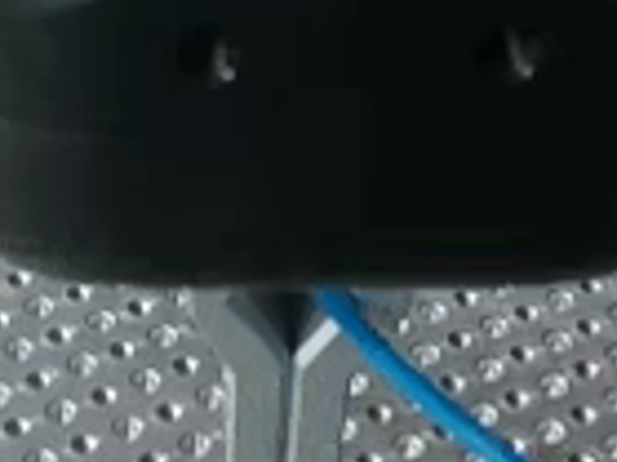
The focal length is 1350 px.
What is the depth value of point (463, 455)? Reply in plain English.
Roughly 39.6 centimeters.

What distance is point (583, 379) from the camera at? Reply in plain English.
The depth is 42.8 centimeters.

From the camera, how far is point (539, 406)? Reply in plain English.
Point (539, 406) sits about 41.7 centimeters away.

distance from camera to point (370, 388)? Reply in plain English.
I'd estimate 41.2 centimeters.

